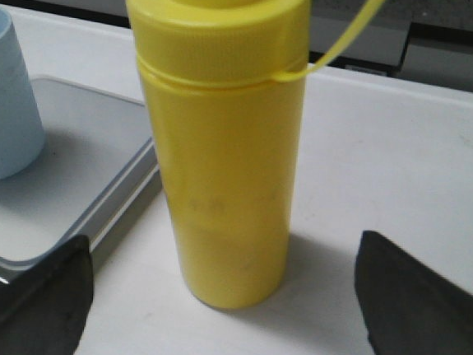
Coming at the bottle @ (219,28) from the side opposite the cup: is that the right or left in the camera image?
right
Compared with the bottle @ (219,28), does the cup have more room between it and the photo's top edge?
yes
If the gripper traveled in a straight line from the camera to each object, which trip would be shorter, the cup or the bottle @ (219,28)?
the bottle
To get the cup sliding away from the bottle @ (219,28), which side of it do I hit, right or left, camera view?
right
